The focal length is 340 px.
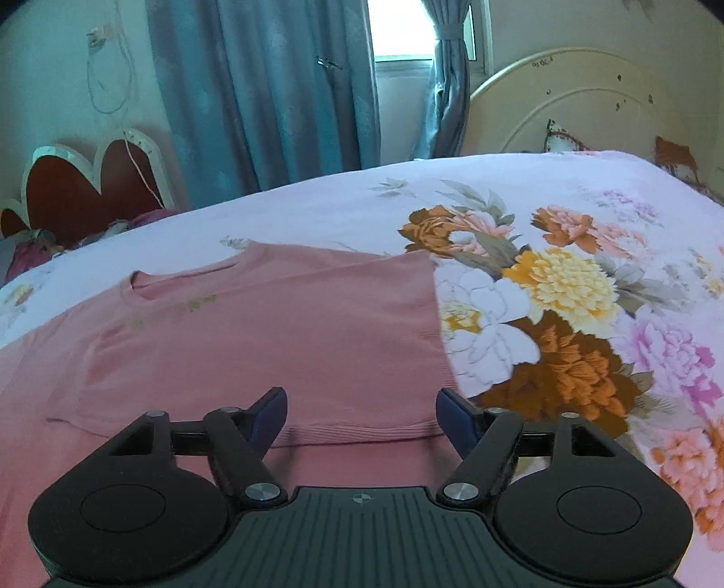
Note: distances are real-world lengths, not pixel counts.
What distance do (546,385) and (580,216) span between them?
11.53 inches

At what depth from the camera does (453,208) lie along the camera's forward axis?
0.402 metres

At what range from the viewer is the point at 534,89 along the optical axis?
1.083m

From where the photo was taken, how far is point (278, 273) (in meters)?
0.328

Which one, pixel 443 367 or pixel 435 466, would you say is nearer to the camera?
pixel 435 466

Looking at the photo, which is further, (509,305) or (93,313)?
(93,313)

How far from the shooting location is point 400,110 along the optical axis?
120.2cm

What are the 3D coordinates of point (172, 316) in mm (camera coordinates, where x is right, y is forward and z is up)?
(-185, 295, -5)

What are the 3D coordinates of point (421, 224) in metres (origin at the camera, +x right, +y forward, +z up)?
(0.072, 0.381, 0.103)

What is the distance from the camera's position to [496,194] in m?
0.423

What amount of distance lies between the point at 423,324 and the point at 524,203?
0.907 feet

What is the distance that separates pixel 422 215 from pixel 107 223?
1663mm

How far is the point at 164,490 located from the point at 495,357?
0.222 meters

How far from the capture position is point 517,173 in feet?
1.566

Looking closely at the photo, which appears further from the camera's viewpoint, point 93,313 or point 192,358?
point 93,313

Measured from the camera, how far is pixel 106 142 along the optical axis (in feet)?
3.551

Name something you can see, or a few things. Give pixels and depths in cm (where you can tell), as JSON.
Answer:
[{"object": "red scalloped headboard", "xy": [82, 185]}, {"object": "cream round headboard", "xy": [583, 108], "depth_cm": 110.7}, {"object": "bed sheet", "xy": [565, 317], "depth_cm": 24.2}]

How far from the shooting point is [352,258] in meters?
0.334
